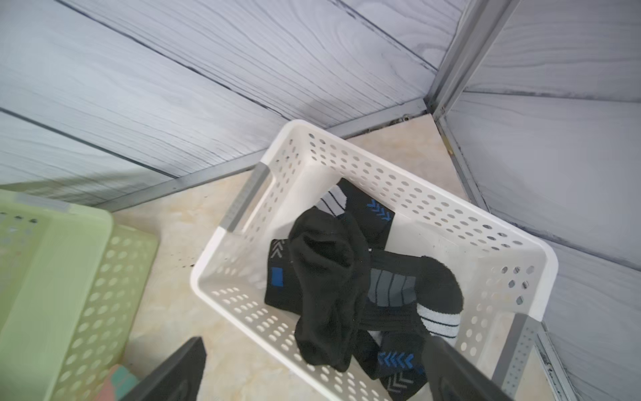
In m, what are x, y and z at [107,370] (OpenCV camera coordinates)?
(-0.251, 0.176, 0.269)

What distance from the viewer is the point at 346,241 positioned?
8.45 inches

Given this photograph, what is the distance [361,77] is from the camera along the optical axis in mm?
279

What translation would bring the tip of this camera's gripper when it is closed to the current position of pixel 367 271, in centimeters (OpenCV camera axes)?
(5.0, 0.3, 12.6)

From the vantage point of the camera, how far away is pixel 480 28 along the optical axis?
0.245 metres

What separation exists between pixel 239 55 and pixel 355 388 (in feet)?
1.060

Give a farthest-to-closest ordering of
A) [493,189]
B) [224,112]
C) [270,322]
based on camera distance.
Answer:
[493,189]
[224,112]
[270,322]

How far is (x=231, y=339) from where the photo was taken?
29.0 cm

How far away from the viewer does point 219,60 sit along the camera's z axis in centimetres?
22.4

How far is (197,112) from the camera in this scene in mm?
271

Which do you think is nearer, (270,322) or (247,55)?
(247,55)

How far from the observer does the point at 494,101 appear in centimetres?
28.4

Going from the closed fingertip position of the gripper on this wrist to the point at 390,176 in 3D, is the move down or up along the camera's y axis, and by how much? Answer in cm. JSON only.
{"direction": "up", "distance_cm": 8.8}

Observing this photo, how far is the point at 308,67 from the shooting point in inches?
9.87

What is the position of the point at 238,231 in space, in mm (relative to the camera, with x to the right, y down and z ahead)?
(-87, 20, 254)

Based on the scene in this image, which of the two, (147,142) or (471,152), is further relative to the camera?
(471,152)

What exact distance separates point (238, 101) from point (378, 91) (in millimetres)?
184

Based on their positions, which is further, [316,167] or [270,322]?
[316,167]

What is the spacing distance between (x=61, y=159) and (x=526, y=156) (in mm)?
567

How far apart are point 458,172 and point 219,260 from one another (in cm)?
32.4

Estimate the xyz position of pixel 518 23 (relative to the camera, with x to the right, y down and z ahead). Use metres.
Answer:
(0.208, -0.181, 0.231)

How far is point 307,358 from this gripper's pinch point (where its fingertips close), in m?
0.136

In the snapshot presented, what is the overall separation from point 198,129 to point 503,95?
38.5cm

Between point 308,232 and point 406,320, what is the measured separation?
0.128 metres

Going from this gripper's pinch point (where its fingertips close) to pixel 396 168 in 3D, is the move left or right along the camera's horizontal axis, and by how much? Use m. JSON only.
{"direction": "right", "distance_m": 0.083}

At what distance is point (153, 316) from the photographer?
0.305 metres

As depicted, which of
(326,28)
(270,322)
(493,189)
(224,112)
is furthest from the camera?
(493,189)
